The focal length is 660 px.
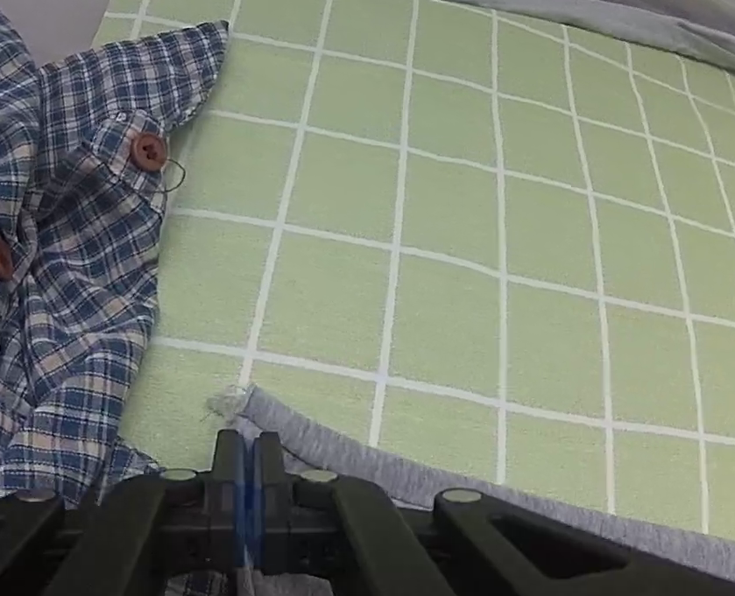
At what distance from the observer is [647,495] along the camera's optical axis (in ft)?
0.591

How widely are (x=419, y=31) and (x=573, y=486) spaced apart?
20.0 cm

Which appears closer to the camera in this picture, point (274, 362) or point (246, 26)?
point (274, 362)

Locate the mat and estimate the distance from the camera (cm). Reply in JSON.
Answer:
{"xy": [512, 199], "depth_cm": 23.1}

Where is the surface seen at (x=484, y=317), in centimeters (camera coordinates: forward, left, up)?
(20.2, -3.7, -0.6)

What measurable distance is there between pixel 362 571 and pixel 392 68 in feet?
0.732

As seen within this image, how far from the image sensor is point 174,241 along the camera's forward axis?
0.196 meters

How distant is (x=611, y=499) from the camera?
17.8 centimetres

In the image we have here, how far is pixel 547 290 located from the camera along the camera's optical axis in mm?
212

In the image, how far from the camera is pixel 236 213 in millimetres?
205

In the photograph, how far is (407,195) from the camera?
0.728 ft

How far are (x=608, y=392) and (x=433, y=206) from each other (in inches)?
3.34

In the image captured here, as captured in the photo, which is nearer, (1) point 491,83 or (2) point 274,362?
(2) point 274,362

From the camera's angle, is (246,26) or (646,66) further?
(646,66)

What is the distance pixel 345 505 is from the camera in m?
0.094

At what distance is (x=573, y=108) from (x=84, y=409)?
0.227 metres

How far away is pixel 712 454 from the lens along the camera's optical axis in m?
0.192

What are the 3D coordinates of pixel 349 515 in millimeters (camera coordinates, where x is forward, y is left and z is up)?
(90, 2, -31)
